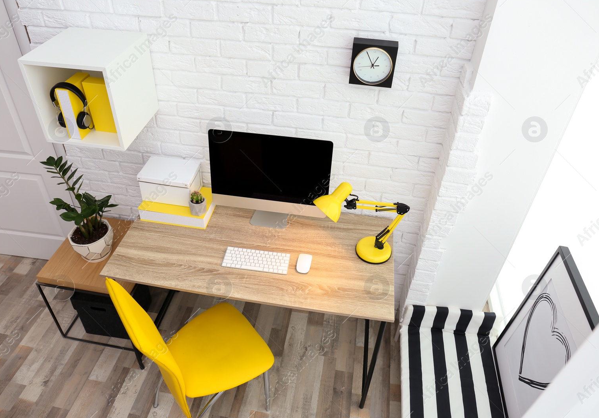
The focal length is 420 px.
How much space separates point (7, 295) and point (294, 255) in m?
2.11

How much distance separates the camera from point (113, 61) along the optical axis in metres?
1.72

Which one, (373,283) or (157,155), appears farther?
(157,155)

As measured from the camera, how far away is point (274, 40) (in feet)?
6.20

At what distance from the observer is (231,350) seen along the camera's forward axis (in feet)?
6.79

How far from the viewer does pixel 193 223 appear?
221cm

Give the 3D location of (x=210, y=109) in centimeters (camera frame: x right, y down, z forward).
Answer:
(-45, -50, 214)

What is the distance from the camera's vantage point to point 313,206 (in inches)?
84.5

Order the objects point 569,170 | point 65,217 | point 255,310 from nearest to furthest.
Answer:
point 569,170 → point 65,217 → point 255,310

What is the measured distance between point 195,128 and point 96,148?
595 millimetres

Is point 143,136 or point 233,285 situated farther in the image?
point 143,136

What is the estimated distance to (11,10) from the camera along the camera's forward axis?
6.71 feet

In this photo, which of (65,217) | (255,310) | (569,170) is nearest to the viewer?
(569,170)

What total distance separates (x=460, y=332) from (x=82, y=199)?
7.37ft

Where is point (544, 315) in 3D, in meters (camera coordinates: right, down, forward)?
(1.05, 0.46, 1.81)

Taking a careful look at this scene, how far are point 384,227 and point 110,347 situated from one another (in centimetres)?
179

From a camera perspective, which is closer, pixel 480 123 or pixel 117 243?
pixel 480 123

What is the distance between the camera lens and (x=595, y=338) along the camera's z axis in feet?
3.11

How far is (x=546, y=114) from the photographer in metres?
1.72

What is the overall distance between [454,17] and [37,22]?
192 centimetres

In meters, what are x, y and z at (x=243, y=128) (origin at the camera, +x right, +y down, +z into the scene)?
(-0.29, -0.41, 2.17)

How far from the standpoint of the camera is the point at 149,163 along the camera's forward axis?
7.41ft

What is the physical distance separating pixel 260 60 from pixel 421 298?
159 centimetres
